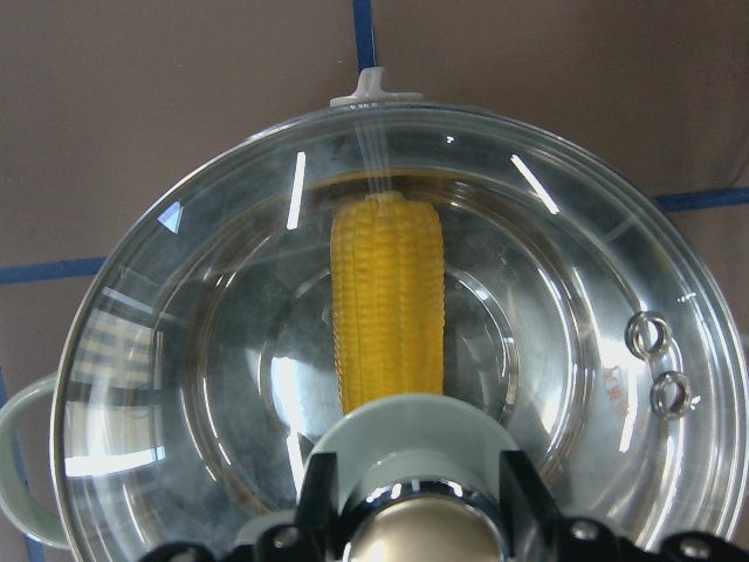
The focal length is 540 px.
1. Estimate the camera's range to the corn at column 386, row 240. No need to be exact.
9 inches
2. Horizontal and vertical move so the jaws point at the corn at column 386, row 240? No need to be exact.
0 inches to the left, then 3 inches up
